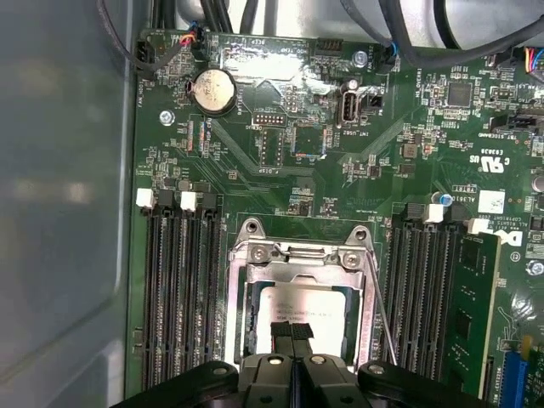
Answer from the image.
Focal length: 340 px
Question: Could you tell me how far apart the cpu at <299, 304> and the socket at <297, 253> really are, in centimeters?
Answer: roughly 2.6 centimeters

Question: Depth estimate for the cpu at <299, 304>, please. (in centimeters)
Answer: Roughly 17.1 centimeters.

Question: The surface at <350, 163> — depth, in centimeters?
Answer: That's 17.4 centimeters.

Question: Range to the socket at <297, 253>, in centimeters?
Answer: 17.1 centimeters, roughly.

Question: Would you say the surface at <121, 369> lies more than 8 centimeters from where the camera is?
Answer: Yes

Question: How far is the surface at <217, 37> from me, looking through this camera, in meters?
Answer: Close to 0.170 meters.

